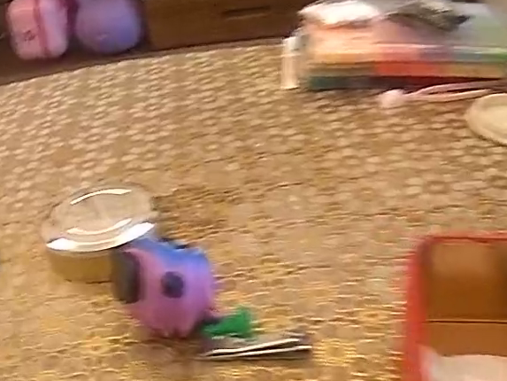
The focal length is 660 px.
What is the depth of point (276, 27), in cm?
155.9
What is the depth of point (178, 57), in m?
0.67
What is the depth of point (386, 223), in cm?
40.0
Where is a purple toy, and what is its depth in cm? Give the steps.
Location: (161, 281)
Edges: (113, 288), (215, 288)
Apparent span = 215 - 113 = 102 px
Physical span ≈ 5.0 cm
Depth = focal length × physical span / apparent span = 660 × 5.0 / 102 = 32.4 cm
